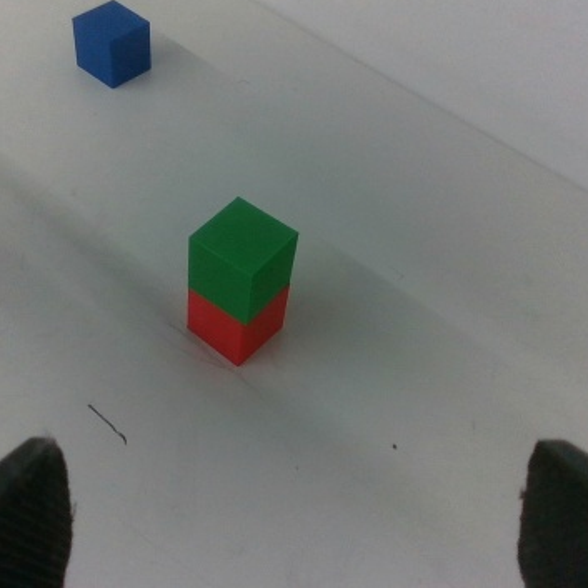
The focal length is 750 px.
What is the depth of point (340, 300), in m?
0.574
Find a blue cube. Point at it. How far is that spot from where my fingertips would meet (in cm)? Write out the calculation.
Where the fingertips would meet: pixel (302, 487), depth ≈ 11.9 cm
Blue cube: pixel (112, 42), depth ≈ 66.9 cm
Ahead = object depth − fingertip depth = 66.9 − 11.9 = 55.0 cm
Right of the fingertips ≈ -13.7 cm
Down from the fingertips ≈ -24.8 cm
Distance = √(ahead² + right² + down²) = √(55.0² + (-13.7)² + (-24.8)²) = 61.9 cm
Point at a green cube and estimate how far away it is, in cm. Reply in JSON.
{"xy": [244, 255], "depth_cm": 46.2}
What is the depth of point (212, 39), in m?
0.753
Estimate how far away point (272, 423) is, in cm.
50.6
